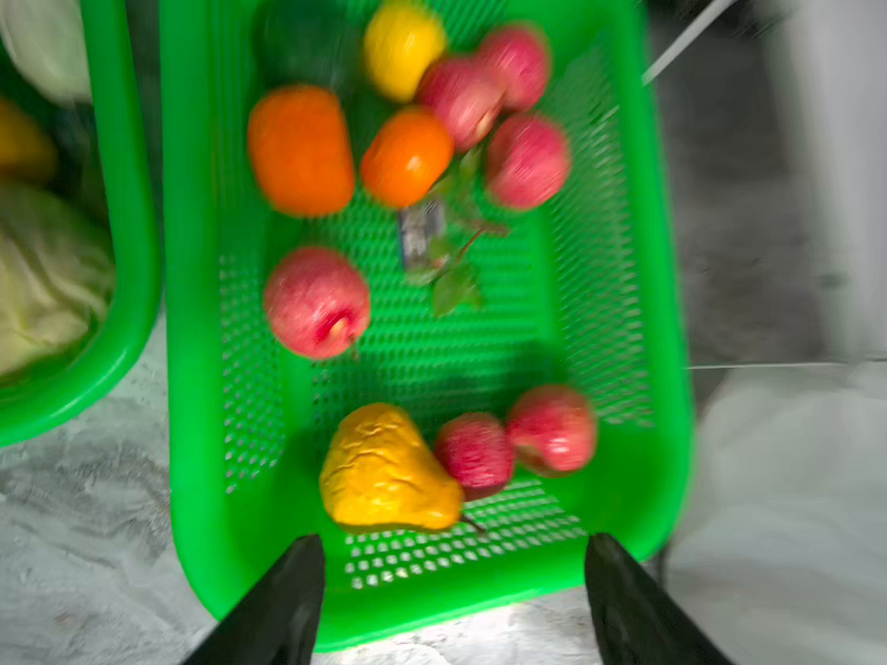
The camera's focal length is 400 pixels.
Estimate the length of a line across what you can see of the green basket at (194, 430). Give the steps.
Actual size ≈ 26.5 cm
Edges: (167, 328), (680, 311)
Size in pixels = √((680 − 167)² + (328 − 311)²) = 513 px
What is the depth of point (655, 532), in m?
0.222
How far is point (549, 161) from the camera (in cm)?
26.7
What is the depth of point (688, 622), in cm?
6.2
